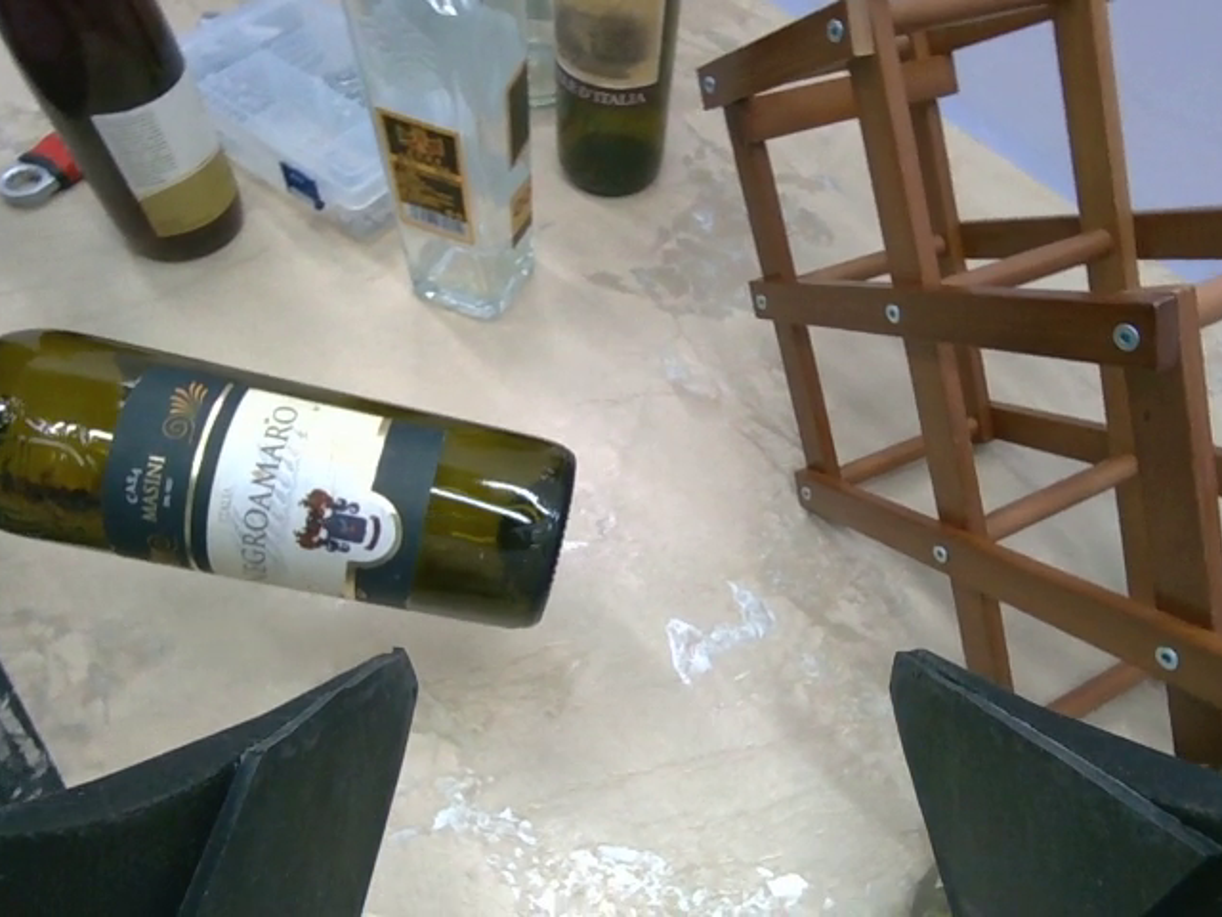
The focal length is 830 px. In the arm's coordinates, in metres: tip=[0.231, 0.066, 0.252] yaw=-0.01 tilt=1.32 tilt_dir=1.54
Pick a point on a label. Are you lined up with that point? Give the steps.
Label: at (266, 488)
Spot straight below the gripper: (607, 870)
Gap right in the picture ≈ -0.118 m
Gap up in the picture ≈ 0.092 m
Picture right, in the arm's axes = (cos(yaw), sin(yaw)) = (cos(-0.01), sin(-0.01)) = (1.000, -0.010)
Picture up, in the arm's axes = (-sin(yaw), cos(yaw)) = (0.010, 1.000)
Move = gap right · picture right + gap up · picture up = -0.118 · (1.000, -0.010) + 0.092 · (0.010, 1.000) = (-0.117, 0.093) m
New position = tip + move = (0.231, 0.066) + (-0.117, 0.093) = (0.114, 0.159) m
Distance to move = √((-0.117)² + 0.093²) = 0.149 m
Lined up (within 0.02 m)? 0.149 ≥ 0.02, so no
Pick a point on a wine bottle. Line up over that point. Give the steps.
Wine bottle: at (613, 56)
Spot straight below the gripper: (607, 870)
Gap right in the picture ≈ -0.013 m
Gap up in the picture ≈ 0.413 m
Picture right, in the arm's axes = (cos(yaw), sin(yaw)) = (cos(-0.01), sin(-0.01)) = (1.000, -0.010)
Picture up, in the arm's axes = (-sin(yaw), cos(yaw)) = (0.010, 1.000)
Move = gap right · picture right + gap up · picture up = -0.013 · (1.000, -0.010) + 0.413 · (0.010, 1.000) = (-0.009, 0.413) m
New position = tip + move = (0.231, 0.066) + (-0.009, 0.413) = (0.222, 0.479) m
Distance to move = √((-0.009)² + 0.413²) = 0.413 m
Lined up before moving (within 0.02 m)? 0.413 ≥ 0.02, so no
